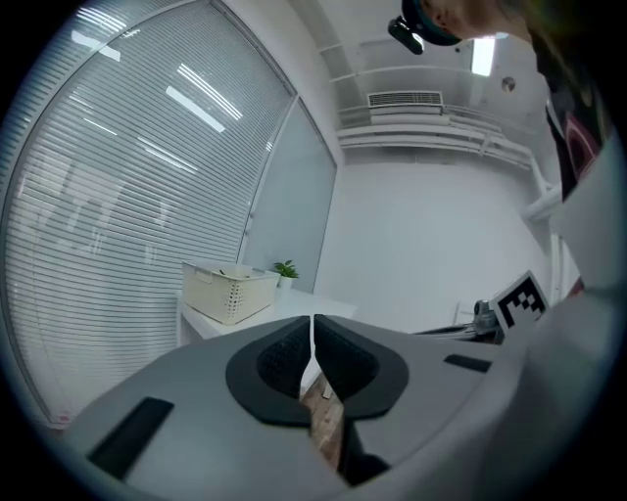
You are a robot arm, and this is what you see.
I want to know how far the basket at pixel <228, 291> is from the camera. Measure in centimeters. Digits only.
35.5

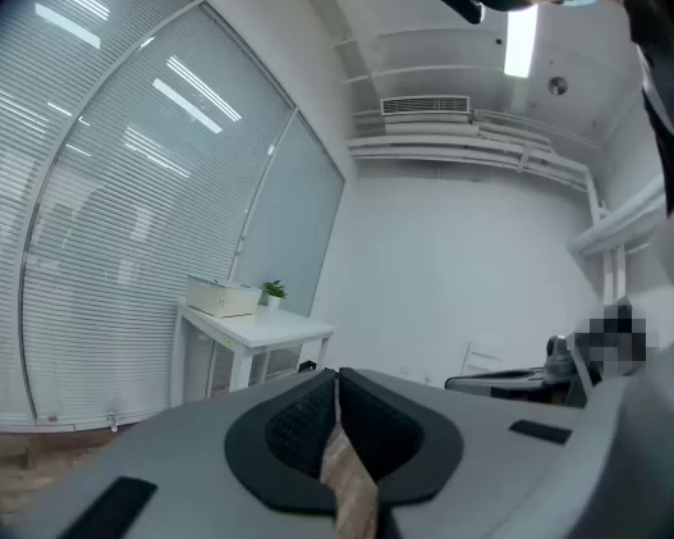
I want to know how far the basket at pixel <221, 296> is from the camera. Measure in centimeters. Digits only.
72.7

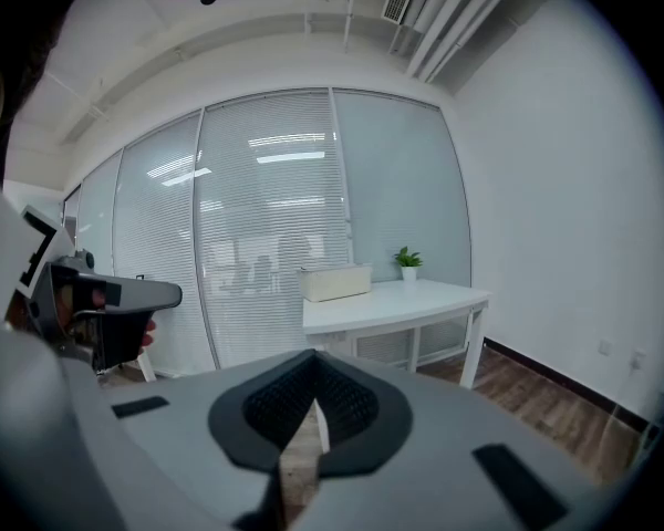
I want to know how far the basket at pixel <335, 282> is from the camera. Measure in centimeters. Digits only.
73.6

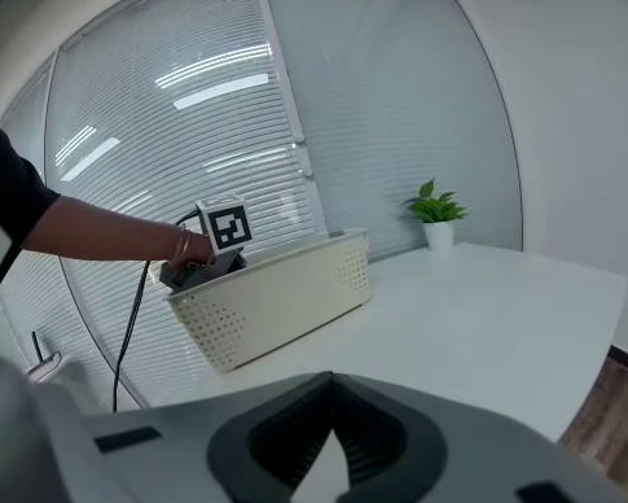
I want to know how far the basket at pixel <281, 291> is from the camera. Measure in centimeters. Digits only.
28.6

